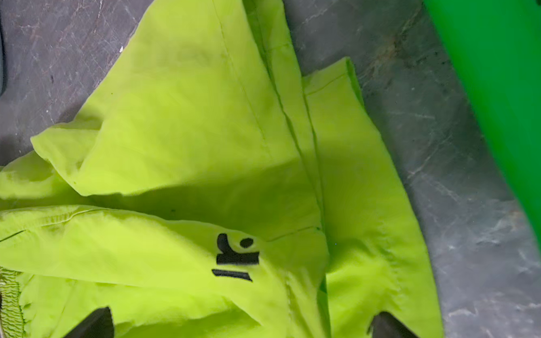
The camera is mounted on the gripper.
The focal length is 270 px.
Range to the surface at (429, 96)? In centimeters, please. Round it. 16
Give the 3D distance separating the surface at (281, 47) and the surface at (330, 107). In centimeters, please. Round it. 5
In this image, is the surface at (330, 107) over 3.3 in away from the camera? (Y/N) Y
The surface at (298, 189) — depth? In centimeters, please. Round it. 18
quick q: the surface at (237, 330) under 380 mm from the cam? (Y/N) Y
